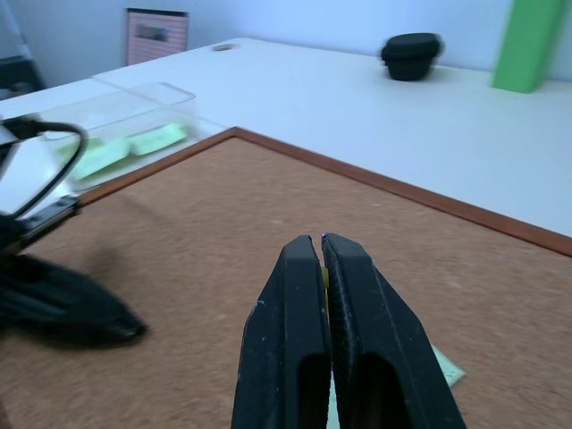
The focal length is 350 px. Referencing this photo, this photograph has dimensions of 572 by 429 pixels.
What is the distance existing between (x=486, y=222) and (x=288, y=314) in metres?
0.219

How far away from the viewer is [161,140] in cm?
38.4

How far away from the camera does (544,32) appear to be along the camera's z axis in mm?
423

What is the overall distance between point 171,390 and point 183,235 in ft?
0.365

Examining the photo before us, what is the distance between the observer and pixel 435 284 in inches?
7.73

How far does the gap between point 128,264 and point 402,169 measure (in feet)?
0.779

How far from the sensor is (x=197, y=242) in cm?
23.9

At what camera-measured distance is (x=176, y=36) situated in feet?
2.855

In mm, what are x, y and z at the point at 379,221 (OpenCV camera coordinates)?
(68, 5, 245)

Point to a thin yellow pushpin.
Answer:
(324, 276)

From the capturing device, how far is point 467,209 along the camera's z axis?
0.809 ft

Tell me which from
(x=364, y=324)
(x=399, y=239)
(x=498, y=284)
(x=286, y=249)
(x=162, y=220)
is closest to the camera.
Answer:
(x=364, y=324)

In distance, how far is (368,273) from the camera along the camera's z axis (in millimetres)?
74

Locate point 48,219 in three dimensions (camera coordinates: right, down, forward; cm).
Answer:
(-13.3, 0.3, 20.1)

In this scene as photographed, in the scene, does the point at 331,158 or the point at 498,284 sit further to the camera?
the point at 331,158

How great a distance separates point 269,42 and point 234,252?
28.37 inches

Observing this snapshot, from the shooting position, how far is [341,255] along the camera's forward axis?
8.0 cm

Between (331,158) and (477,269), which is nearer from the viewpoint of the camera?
(477,269)
